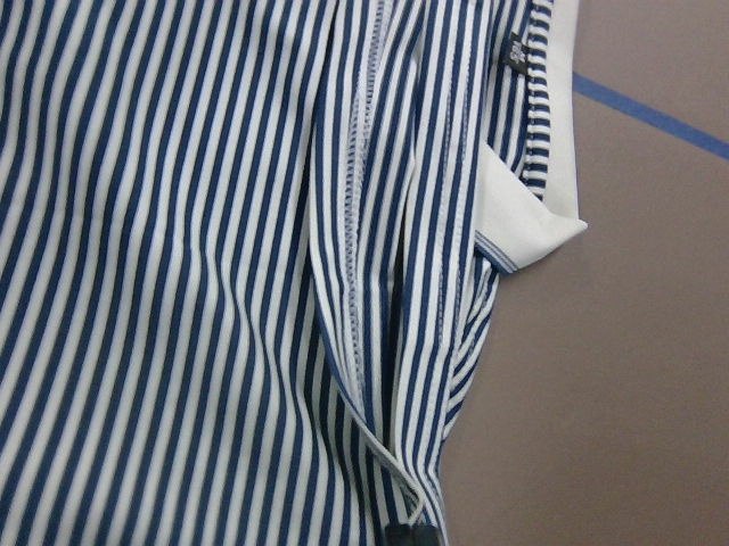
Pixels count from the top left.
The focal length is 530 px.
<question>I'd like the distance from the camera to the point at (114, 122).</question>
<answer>Approximately 0.173 m.</answer>
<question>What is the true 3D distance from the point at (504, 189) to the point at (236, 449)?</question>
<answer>Approximately 0.141 m.</answer>
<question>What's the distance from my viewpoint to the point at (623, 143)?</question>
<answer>Approximately 0.256 m.</answer>
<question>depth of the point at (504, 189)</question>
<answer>Approximately 0.214 m.</answer>
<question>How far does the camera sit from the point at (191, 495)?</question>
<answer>Approximately 0.159 m.</answer>
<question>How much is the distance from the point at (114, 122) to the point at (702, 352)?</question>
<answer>Approximately 0.268 m.</answer>
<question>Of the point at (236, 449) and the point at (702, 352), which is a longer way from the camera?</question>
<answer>The point at (702, 352).</answer>
